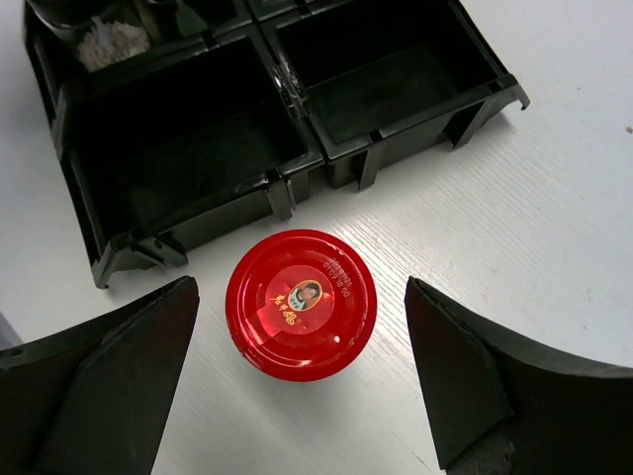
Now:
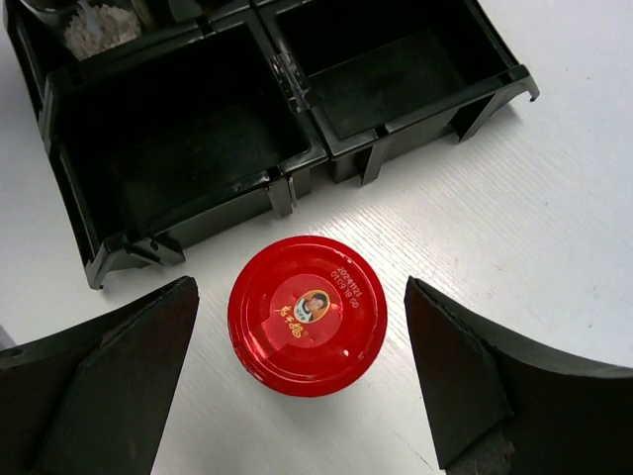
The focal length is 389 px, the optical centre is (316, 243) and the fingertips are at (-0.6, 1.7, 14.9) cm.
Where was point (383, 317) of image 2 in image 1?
[373, 305]
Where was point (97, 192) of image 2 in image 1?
[105, 196]
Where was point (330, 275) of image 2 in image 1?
[323, 266]
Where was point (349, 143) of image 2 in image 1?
[345, 148]
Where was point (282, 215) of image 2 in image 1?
[282, 219]
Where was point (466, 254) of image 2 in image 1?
[461, 257]
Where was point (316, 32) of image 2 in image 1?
[314, 45]
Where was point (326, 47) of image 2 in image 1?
[325, 60]
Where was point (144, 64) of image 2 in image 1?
[152, 75]
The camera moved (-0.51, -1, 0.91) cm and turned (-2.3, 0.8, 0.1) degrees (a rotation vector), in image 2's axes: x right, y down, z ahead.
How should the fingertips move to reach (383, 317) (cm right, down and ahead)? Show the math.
Same point in image 1: (373, 305)
Lens distortion: small
Without the rotation = (373, 305) rotated by (2.3, -0.8, -0.1) degrees = (367, 289)
Parallax in y = 289 - 317 = -28 px
Pixels from centre = 289 - 243 = 46 px
Depth = (focal length × move down - pixels from centre × move ahead) / parallax = (389 × (-1) - 46 × 0.91) / (-28) = (-389 - 41.86) / (-28) = -430.86 / (-28) = 15.4 cm
Right of the camera = (x - centre x) × depth / focal length = (383 - 316) × 15.4 / 389 = 2.7 cm
Down from the camera = (y - centre y) × depth / focal length = (317 - 243) × 15.4 / 389 = 2.9 cm
From the fingertips = (right, down, depth) - fingertips = (2.7, 2.9, 15.4) - (-0.6, 1.7, 14.9) = (3.3, 1.2, 0.5) cm
Between the fingers? maybe
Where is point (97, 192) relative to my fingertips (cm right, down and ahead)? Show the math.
Same point in image 1: (105, 196)
Lens distortion: small
Without the rotation = (105, 196) rotated by (2.3, -0.8, -0.1) degrees = (97, 180)
Parallax in y = 180 - 192 = -12 px
Pixels from centre = 180 - 243 = -63 px
Depth = (focal length × move down - pixels from centre × move ahead) / parallax = (389 × (-1) - (-63) × 0.91) / (-12) = (-389 - (-57.33)) / (-12) = -331.67 / (-12) = 27.6 cm
Right of the camera ≈ -15.7 cm
Down from the camera ≈ -3.7 cm
From the fingertips = (right, down, depth) - fingertips = (-15.7, -3.7, 27.6) - (-0.6, 1.7, 14.9) = (-15.1, -5.4, 12.7) cm
Between the fingers? no
